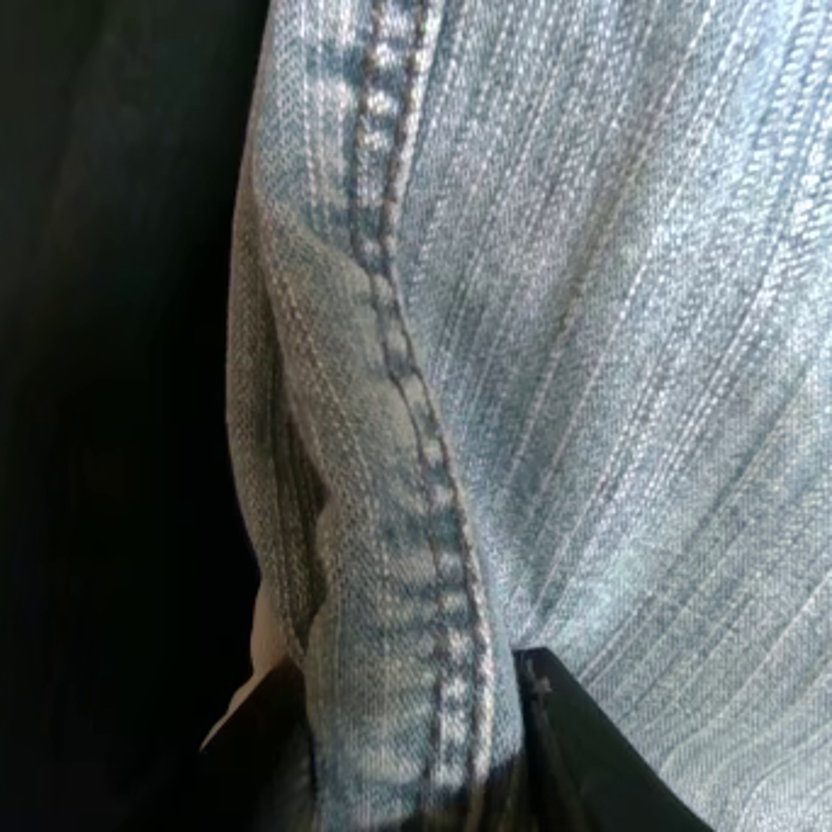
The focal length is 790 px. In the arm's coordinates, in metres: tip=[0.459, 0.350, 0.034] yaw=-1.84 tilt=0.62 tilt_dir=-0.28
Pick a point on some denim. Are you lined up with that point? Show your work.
Denim: pixel (716, 307)
Where the gripper would land if lowered vertically: (423, 676)
Gap right in the picture ≈ 0.032 m
Gap up in the picture ≈ 0.042 m
Picture right, in the arm's axes = (cos(yaw), sin(yaw)) = (cos(-1.84), sin(-1.84)) = (-0.266, -0.964)
Picture up, in the arm's axes = (-sin(yaw), cos(yaw)) = (0.964, -0.266)
Move = gap right · picture right + gap up · picture up = 0.032 · (-0.266, -0.964) + 0.042 · (0.964, -0.266) = (0.032, -0.042) m
New position = tip + move = (0.459, 0.350) + (0.032, -0.042) = (0.491, 0.308) m
Distance to move = √(0.032² + (-0.042)²) = 0.053 m
Lined up (within 0.02 m)? 0.053 ≥ 0.02, so no
